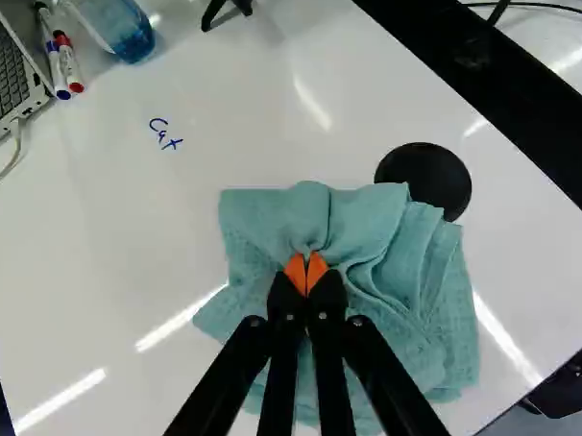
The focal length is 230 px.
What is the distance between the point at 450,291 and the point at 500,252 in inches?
2.23

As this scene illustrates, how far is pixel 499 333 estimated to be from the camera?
0.553ft

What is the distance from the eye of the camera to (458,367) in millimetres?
166

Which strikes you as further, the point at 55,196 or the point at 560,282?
the point at 55,196

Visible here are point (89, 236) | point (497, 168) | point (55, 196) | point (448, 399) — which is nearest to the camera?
point (448, 399)

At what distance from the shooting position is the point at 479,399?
0.16 metres

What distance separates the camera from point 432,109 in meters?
0.23

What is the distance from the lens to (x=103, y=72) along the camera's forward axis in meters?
0.34

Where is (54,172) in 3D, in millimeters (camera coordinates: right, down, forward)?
(-303, -58, 304)

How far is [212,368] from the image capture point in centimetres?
10.1

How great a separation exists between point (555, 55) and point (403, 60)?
0.15m

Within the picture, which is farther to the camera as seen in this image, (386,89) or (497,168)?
(386,89)

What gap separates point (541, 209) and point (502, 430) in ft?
3.37

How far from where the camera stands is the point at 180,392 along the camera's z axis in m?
0.20

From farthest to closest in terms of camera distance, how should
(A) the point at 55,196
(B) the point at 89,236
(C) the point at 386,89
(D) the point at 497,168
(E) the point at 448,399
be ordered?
(A) the point at 55,196
(B) the point at 89,236
(C) the point at 386,89
(D) the point at 497,168
(E) the point at 448,399

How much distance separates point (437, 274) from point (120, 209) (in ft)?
1.10

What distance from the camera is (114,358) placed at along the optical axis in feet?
0.74

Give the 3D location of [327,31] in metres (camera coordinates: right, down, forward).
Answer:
(0.045, -0.231, 0.284)

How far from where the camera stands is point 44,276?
266mm

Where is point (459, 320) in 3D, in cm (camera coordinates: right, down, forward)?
(13.7, 8.4, 17.5)

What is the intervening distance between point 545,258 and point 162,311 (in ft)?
1.15

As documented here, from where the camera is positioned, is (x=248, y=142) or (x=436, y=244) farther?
(x=248, y=142)

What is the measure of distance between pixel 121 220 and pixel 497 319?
380 mm
